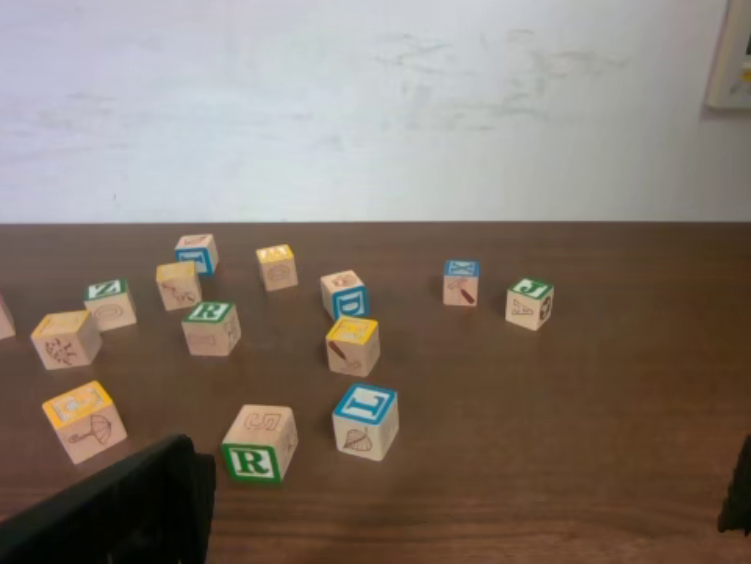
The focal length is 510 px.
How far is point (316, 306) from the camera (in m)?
0.459
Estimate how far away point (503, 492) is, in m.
0.289
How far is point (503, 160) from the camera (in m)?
0.600
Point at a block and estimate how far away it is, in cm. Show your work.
Pixel: (365, 417)
Edge pixels: (357, 454), (374, 387)
Size in the image = sqrt((374 - 357)^2 + (454 - 387)^2) = 69 px
Real size: about 4.1 cm
Distance = focal length * real size / size in the image = 510 * 4.1 / 69 = 30.3 cm
